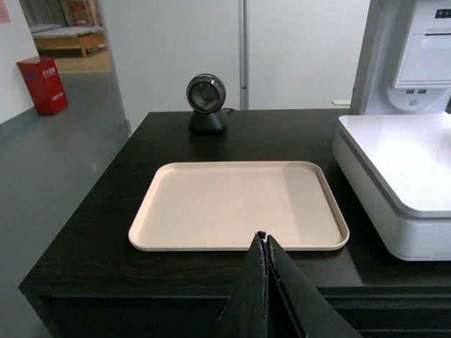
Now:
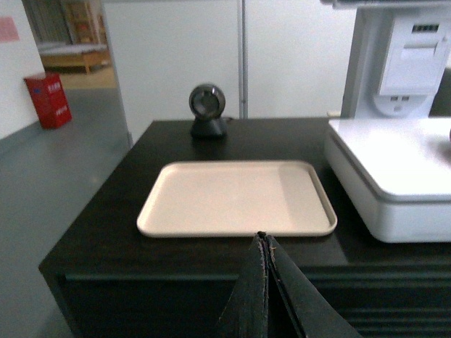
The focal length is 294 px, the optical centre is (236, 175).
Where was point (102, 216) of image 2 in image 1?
[92, 224]
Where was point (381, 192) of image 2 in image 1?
[401, 205]
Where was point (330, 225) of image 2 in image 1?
[342, 238]
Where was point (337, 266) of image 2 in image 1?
[350, 287]
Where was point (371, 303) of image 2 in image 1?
[386, 325]
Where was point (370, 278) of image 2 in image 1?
[387, 301]
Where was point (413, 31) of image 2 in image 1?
[436, 16]
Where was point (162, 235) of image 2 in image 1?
[156, 248]
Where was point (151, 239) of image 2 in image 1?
[145, 253]
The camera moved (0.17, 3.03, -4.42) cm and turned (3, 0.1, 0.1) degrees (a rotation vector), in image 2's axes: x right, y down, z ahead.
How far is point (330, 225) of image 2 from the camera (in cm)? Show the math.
Same point in image 1: (342, 238)
Lens distortion: small
With the camera's turn undone = (342, 238) rotated by (-3, -0.1, -0.1) degrees = (343, 254)
Disparity in y = 254 - 225 = 29 px
Pixels from centre = 254 - 175 = 79 px
Depth = (focal length * move down - pixels from centre * move ahead) / disparity = (294 * 3.03 - 79 * (-4.42)) / 29 = (890.82 - (-349.18)) / 29 = 1240 / 29 = 42.8 cm
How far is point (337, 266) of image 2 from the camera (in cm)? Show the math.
Same point in image 1: (350, 287)
Lens distortion: small
With the camera's turn undone = (350, 287) rotated by (-3, -0.1, -0.1) degrees = (352, 305)
Disparity in y = 305 - 266 = 39 px
Pixels from centre = 305 - 175 = 130 px
Depth = (focal length * move down - pixels from centre * move ahead) / disparity = (294 * 3.03 - 130 * (-4.42)) / 39 = (890.82 - (-574.6)) / 39 = 1465.42 / 39 = 37.6 cm
